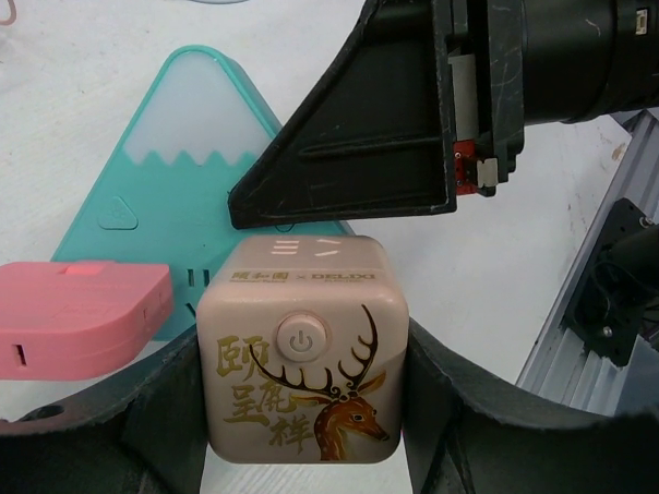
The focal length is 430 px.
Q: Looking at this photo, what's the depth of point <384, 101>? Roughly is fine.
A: ~14 cm.
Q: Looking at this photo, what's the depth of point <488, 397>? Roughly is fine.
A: ~8 cm.
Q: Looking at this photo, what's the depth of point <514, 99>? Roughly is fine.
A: ~13 cm.
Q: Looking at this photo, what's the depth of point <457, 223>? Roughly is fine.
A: ~39 cm.
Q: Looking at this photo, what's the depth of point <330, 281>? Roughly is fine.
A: ~11 cm.
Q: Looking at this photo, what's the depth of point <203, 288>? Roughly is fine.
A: ~17 cm.
